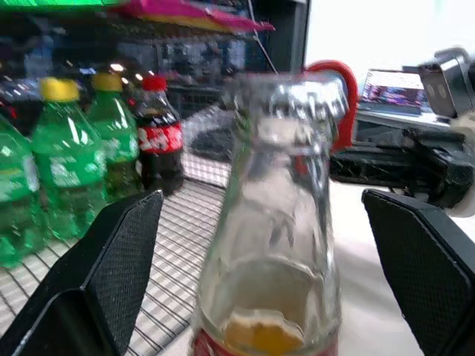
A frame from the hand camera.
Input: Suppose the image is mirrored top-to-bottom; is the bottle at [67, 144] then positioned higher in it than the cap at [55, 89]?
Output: Yes.
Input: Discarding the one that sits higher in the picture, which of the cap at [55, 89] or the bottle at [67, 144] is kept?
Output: The bottle.
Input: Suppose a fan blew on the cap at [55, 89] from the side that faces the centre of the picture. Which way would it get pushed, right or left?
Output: Left.
